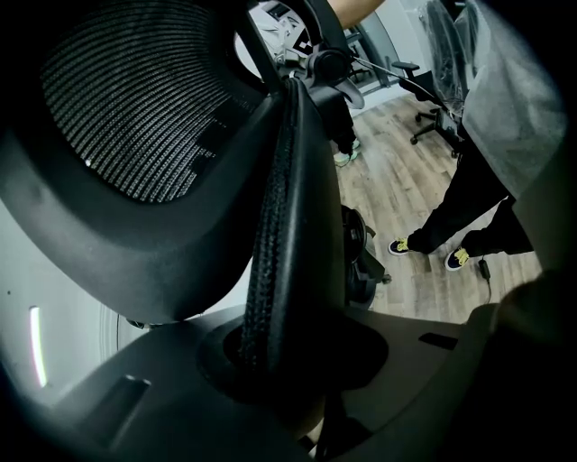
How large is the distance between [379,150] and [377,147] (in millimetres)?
46

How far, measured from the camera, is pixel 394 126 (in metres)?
1.005

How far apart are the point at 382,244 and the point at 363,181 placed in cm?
60.0

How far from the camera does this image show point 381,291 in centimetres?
77.8

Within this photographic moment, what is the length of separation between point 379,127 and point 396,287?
5.317ft

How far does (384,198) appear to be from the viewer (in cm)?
94.9

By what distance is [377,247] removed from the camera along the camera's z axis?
0.901 meters

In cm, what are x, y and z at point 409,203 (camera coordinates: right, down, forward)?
(90.3, -21.3, 79.9)

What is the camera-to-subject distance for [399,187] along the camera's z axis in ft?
2.870

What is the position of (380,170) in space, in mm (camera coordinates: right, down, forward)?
(836, -558, 1022)

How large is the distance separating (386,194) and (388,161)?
13.80 inches

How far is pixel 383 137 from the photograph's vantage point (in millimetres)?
1072

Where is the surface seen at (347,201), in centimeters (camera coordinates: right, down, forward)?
(55.5, -28.3, 118.9)

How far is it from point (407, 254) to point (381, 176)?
0.695 m

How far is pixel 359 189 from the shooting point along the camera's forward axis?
3.718ft

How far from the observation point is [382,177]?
3.267 ft

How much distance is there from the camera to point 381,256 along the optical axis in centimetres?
85.9
